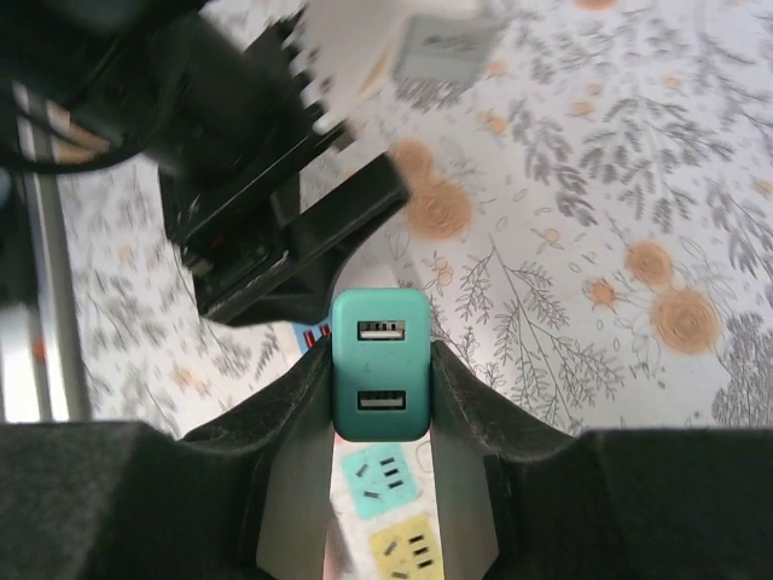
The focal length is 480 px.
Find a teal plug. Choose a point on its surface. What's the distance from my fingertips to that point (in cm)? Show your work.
Where the fingertips would meet: at (383, 349), depth: about 14.9 cm
Teal plug: at (379, 323), depth: about 12.4 cm
Forward = object depth - fingertip depth = 12.4 - 14.9 = -2.5 cm
Right of the fingertips: about -0.1 cm
Down from the fingertips: about -1.0 cm
Total distance = sqrt(forward^2 + right^2 + down^2) = sqrt((-2.5)^2 + (-0.1)^2 + (-1.0)^2) = 2.7 cm
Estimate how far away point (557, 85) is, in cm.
34.5
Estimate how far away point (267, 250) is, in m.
0.19
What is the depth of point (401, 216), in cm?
32.5
